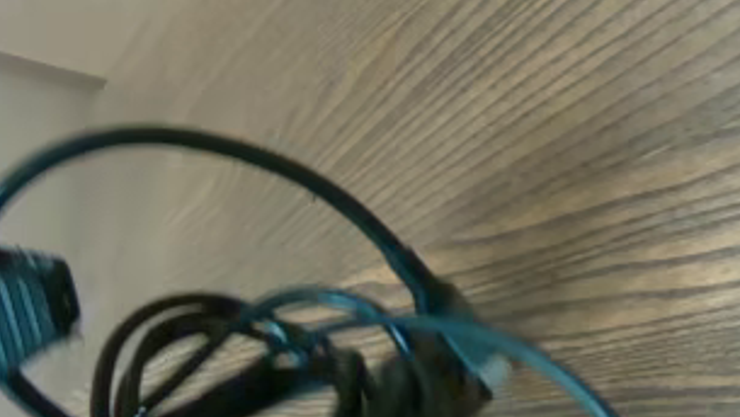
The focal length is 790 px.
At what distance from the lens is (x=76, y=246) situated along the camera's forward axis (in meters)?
1.03

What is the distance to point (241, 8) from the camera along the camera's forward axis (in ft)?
2.03

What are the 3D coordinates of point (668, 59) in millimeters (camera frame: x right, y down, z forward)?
(95, -48, 242)

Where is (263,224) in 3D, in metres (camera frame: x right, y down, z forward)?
(-0.066, 0.010, 0.514)

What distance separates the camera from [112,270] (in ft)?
2.79

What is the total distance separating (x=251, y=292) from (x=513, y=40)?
0.878 feet

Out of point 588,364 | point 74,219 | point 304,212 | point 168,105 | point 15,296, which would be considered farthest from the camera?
point 74,219

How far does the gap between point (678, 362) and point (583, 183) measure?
72 mm

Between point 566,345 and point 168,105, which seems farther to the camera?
point 168,105

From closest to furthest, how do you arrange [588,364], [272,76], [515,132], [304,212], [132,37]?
1. [588,364]
2. [515,132]
3. [304,212]
4. [272,76]
5. [132,37]

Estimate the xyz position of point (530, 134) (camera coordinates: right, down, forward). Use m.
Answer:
(0.061, -0.028, 0.296)

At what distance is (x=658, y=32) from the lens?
9.74 inches

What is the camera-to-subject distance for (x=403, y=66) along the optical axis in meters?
0.39

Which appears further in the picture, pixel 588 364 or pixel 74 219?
pixel 74 219

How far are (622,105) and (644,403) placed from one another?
0.320ft

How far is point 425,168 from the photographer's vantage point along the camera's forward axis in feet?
1.17

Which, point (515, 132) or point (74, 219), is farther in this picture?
point (74, 219)

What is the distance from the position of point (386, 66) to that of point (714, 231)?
220 millimetres

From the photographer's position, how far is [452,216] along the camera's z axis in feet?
1.09

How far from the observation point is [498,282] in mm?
301

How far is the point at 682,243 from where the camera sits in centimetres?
22.7

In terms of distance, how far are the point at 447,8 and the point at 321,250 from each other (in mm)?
149

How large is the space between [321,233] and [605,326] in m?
0.21
